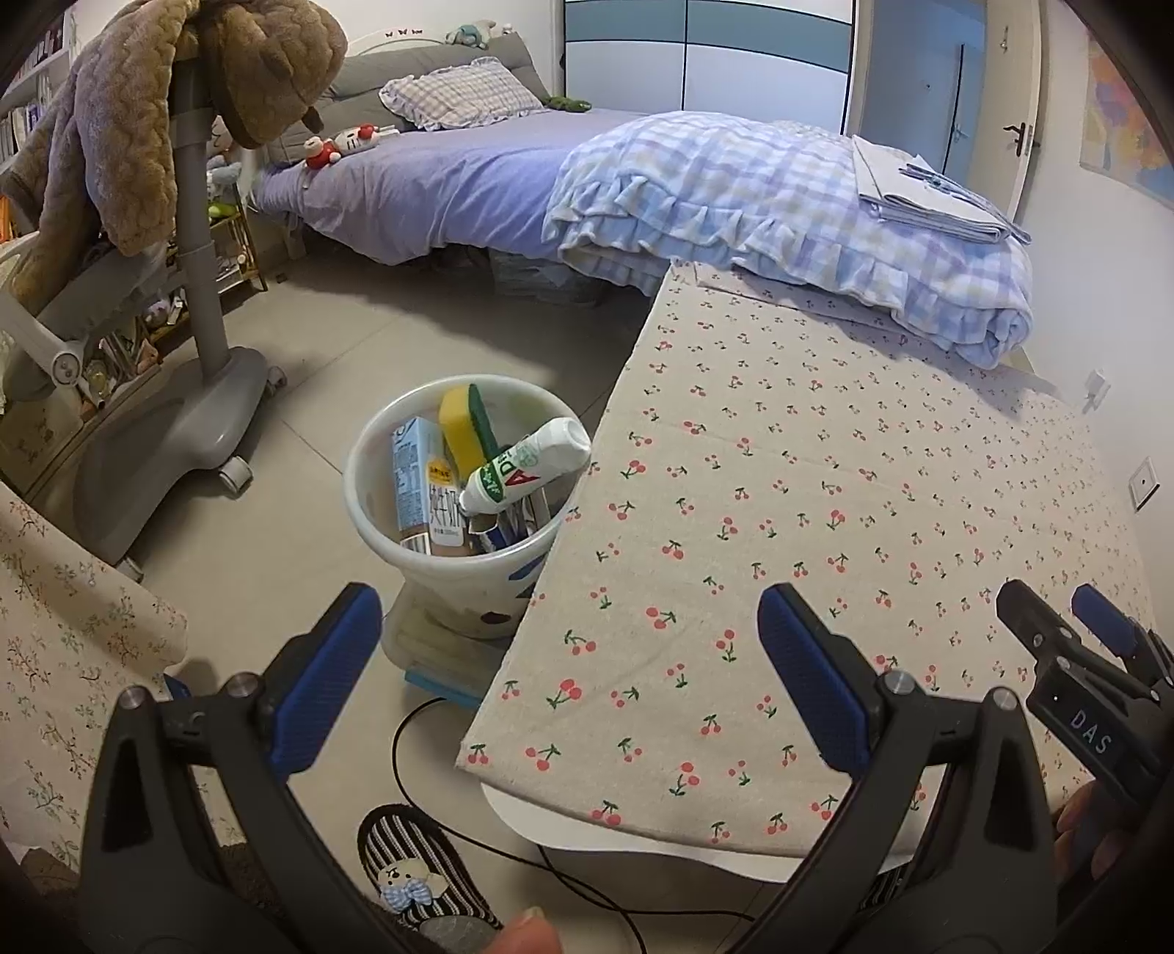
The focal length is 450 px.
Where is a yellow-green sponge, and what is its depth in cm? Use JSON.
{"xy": [462, 415], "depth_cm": 33.7}
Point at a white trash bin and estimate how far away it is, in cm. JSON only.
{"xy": [478, 597], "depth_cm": 31.4}
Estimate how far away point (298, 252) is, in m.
1.417
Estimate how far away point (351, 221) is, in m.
0.974
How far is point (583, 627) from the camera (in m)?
0.234
